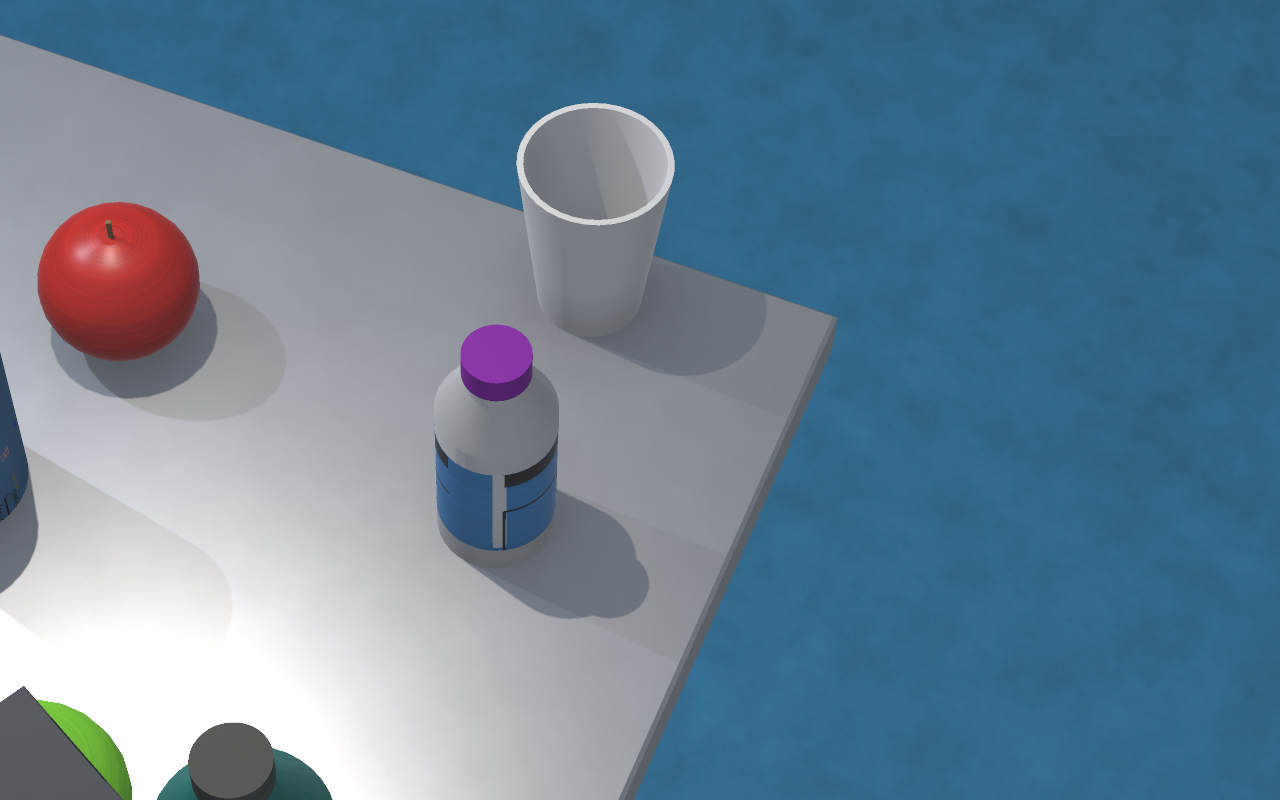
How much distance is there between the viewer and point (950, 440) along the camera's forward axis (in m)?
2.352

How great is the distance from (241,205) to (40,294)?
0.412 feet

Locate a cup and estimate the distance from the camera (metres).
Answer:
(593,184), 1.300 metres

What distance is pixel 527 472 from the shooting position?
1180 millimetres

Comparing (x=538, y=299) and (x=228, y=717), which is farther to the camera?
(x=538, y=299)

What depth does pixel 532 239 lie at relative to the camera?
4.156 feet

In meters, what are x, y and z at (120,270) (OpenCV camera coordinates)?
(-0.233, -0.058, 1.242)

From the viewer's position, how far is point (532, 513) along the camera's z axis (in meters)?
1.210

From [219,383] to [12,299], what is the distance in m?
0.111

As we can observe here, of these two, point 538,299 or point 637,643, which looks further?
point 538,299

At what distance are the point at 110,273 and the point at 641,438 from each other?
0.252 metres

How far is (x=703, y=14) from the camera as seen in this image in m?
2.618

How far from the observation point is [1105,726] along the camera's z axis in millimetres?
2201

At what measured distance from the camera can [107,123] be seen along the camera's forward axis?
137.4 centimetres

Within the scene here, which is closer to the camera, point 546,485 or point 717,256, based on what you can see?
point 546,485

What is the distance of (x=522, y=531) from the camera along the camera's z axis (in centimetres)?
121.7

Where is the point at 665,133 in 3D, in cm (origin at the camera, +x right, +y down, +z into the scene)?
(2.3, -24.3, 253.2)

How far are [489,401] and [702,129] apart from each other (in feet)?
4.631
